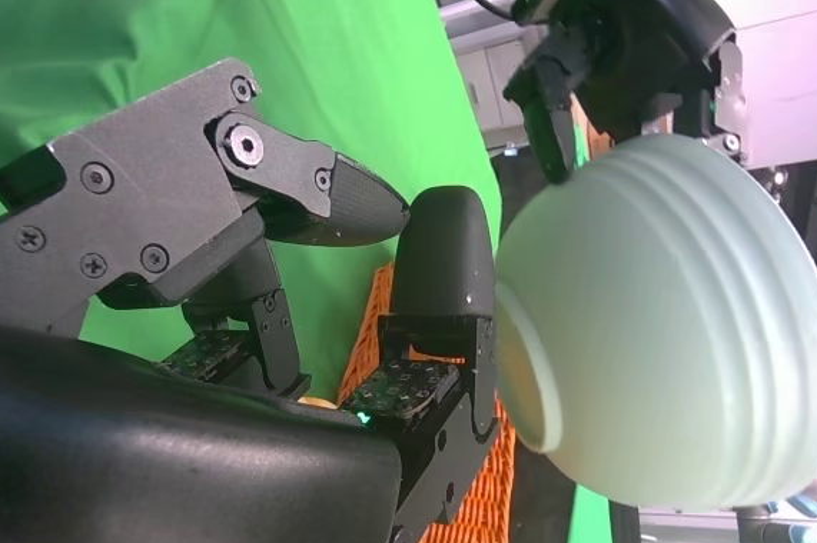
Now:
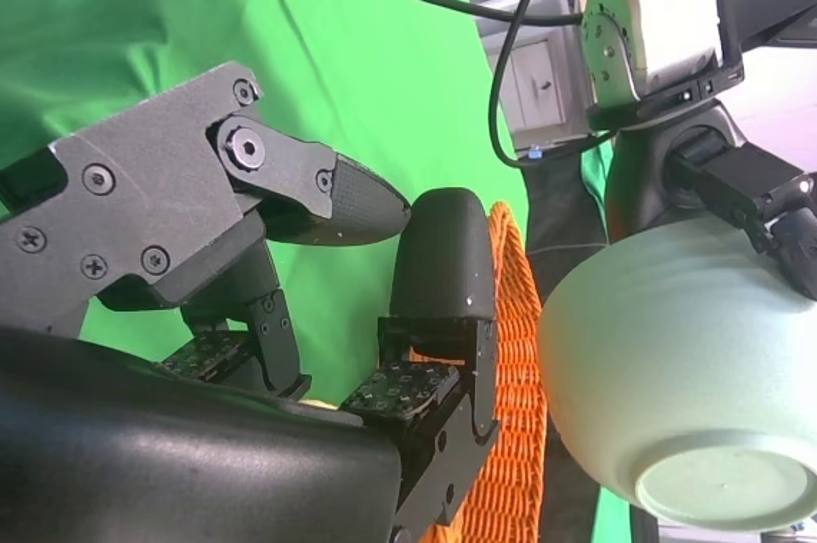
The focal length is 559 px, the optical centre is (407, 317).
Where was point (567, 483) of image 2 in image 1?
[545, 473]
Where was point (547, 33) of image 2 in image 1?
[521, 32]
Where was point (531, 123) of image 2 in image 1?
[508, 121]
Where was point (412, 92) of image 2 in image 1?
[380, 96]
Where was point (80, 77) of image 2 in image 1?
[54, 94]
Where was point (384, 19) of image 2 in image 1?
[350, 26]
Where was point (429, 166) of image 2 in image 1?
[399, 167]
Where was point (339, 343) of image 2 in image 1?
[311, 339]
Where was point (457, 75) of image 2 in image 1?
[425, 77]
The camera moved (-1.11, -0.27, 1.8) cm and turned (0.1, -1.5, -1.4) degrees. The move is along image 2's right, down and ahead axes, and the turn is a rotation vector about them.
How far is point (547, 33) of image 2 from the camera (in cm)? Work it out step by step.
Same point in image 1: (521, 32)
Lens distortion: small
Without the rotation = (521, 32) rotated by (-0.1, 1.5, 1.4) degrees = (543, 35)
Parallax in x = 543 - 547 = -4 px, too small to triangulate
Depth by eye ≈ 188.5 cm
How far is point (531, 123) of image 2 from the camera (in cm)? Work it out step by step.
Same point in image 1: (508, 121)
Lens distortion: small
Without the rotation = (508, 121) rotated by (-0.1, 1.5, 1.4) degrees = (528, 124)
Parallax in x = 528 - 531 = -3 px, too small to triangulate
Depth by eye ≈ 212.7 cm
